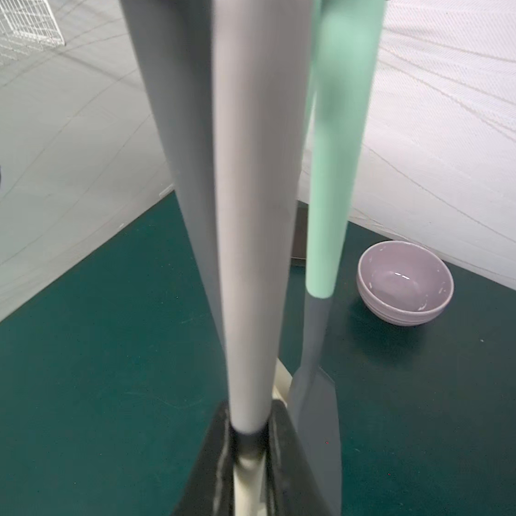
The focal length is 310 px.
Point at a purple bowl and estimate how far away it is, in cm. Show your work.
Position in the image: (403, 278)
Edges: (405, 241), (405, 325)
Apparent size = 325 - 241 = 84 px
Physical size ≈ 11.8 cm
Depth = focal length * physical size / apparent size = 310 * 11.8 / 84 = 43.5 cm
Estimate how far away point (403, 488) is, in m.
0.32
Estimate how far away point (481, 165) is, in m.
0.41
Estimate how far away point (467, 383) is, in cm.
38.4
